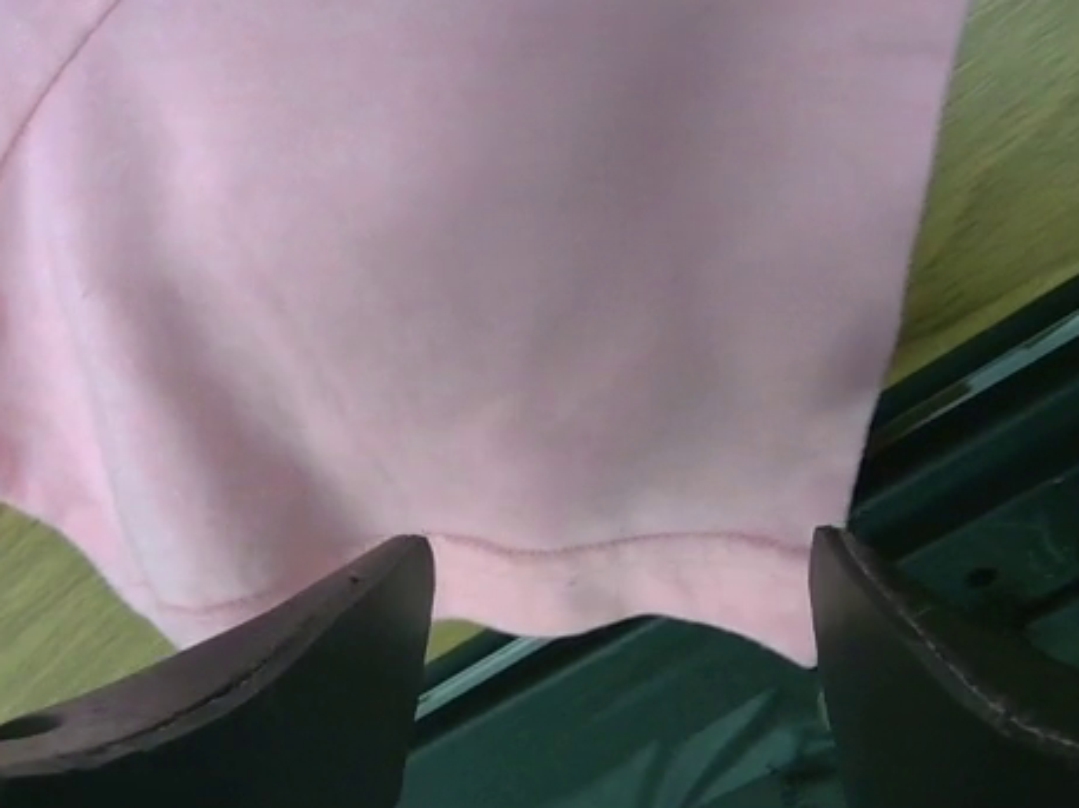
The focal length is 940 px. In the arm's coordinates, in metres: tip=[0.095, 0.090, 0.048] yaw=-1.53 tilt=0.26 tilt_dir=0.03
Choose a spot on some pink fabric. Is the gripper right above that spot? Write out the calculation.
Pink fabric: pixel (352, 206)
Spot straight below the gripper: (624, 441)
Gap right in the image ≈ -0.041 m
Gap up in the image ≈ 0.049 m
Image right, in the arm's axes = (cos(yaw), sin(yaw)) = (cos(-1.53), sin(-1.53)) = (0.041, -0.999)
Image up, in the arm's axes = (-sin(yaw), cos(yaw)) = (0.999, 0.041)
Move = gap right × image right + gap up × image up = -0.041 × (0.041, -0.999) + 0.049 × (0.999, 0.041) = (0.047, 0.043) m
Goal = tip + move = (0.095, 0.090) + (0.047, 0.043) = (0.142, 0.133) m
Distance to move = √(0.047² + 0.043²) = 0.064 m
Lined up (within 0.02 m)? 0.064 ≥ 0.02, so no
